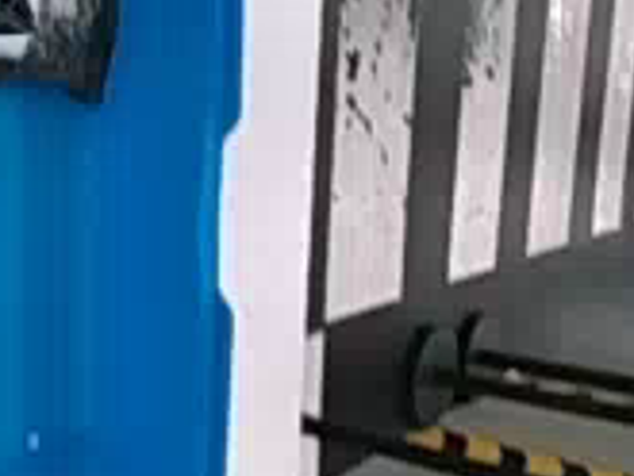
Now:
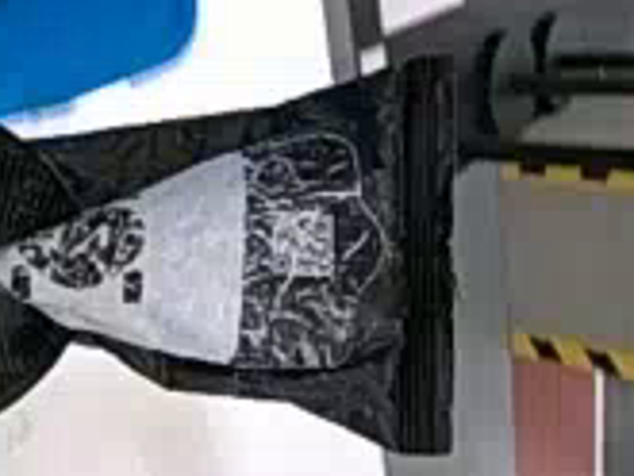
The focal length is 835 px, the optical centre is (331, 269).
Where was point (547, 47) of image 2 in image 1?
[469, 344]
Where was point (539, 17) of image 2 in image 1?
[466, 315]
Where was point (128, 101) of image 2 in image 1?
out of view
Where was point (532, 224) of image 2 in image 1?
out of view
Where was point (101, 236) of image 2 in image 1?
out of view
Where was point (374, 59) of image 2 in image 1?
[314, 345]
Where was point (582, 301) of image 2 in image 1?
out of view
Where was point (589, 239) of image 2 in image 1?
out of view
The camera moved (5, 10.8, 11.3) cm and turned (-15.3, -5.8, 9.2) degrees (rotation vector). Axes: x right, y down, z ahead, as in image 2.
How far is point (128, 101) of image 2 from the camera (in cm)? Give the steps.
In image 1: out of view, so can't triangulate
Depth ~ 39.1 cm
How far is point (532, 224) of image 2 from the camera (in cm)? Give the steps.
In image 1: out of view, so can't triangulate
Depth ~ 253.7 cm
